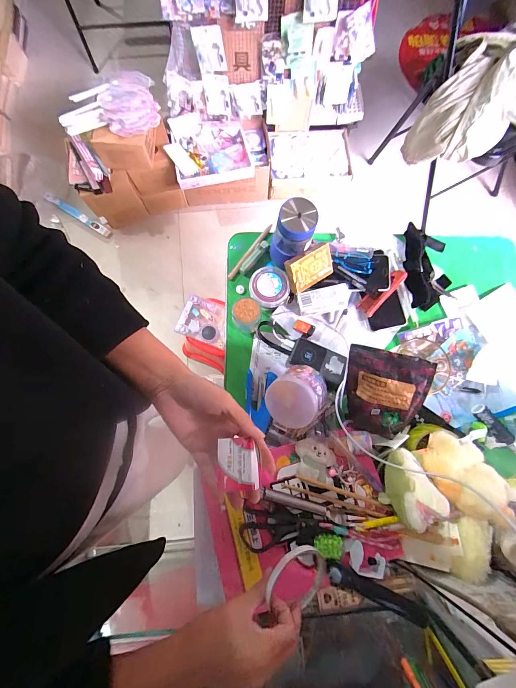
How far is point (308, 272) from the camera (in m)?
0.551
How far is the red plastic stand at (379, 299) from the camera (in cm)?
58.7
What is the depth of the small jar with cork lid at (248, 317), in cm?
55.7
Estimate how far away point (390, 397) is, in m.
0.476
